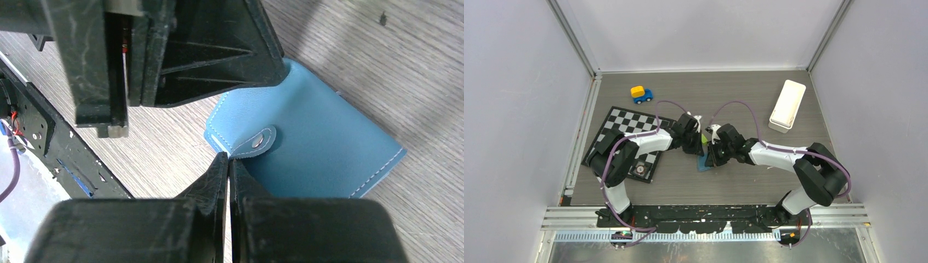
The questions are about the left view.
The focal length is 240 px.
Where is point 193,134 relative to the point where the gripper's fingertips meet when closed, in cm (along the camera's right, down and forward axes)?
(-3.1, -1.5, 5.2)

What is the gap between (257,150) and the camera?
5.24 inches

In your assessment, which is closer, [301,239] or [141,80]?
[301,239]

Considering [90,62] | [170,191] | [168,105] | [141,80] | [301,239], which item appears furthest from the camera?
[170,191]

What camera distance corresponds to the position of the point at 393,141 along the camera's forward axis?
117 millimetres

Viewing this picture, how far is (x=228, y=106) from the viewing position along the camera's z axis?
150mm

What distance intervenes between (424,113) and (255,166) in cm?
9.3

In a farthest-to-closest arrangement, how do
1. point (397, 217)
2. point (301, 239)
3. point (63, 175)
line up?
point (63, 175)
point (397, 217)
point (301, 239)

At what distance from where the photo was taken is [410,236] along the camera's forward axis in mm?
140

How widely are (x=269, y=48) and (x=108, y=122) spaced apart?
0.08m

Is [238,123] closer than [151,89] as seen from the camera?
No

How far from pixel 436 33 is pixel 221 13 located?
4.10 inches

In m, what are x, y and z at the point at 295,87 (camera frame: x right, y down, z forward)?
(0.035, -0.025, 0.135)

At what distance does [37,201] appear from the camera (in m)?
0.41

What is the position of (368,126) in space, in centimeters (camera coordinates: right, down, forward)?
(7.0, -0.3, 12.2)

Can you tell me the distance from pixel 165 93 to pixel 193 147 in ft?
0.34

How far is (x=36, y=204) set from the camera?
16.26 inches

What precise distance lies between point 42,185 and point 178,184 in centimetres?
29.9

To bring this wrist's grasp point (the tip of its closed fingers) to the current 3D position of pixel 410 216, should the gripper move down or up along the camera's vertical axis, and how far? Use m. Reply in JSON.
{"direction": "down", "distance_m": 0.033}

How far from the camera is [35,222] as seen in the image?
0.44 metres

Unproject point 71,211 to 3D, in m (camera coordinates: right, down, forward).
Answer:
(-0.023, 0.011, 0.033)

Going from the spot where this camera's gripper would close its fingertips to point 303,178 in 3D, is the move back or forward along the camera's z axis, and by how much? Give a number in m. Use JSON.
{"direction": "back", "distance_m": 0.023}

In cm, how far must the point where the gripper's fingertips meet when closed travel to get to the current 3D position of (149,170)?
12.7

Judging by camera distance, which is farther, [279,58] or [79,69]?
[279,58]

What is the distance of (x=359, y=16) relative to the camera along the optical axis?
124 mm

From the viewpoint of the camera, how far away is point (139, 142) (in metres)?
0.24

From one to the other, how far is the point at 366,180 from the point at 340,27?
8.3cm
